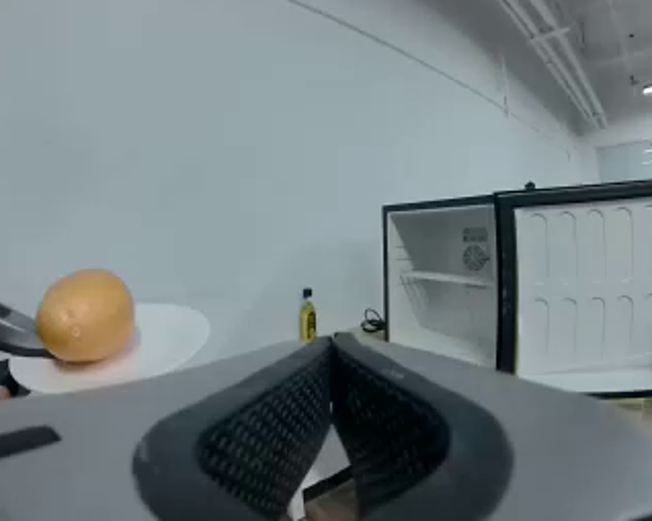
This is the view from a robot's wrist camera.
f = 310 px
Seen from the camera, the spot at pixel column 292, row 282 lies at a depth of one thousand seventy-five millimetres.
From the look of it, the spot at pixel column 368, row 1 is one thousand one hundred fifty-six millimetres from the camera.
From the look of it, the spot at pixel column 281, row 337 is one thousand sixty-nine millimetres from the camera.
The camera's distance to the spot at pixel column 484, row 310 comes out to eight hundred fifty-nine millimetres.
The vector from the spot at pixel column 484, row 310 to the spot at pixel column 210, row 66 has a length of one thousand one hundred twenty-three millimetres.
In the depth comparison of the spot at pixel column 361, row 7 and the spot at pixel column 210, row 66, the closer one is the spot at pixel column 210, row 66.
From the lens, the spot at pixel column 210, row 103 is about eight hundred thirty-eight millimetres away.
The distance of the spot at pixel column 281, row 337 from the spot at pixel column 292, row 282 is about one hundred ninety millimetres.
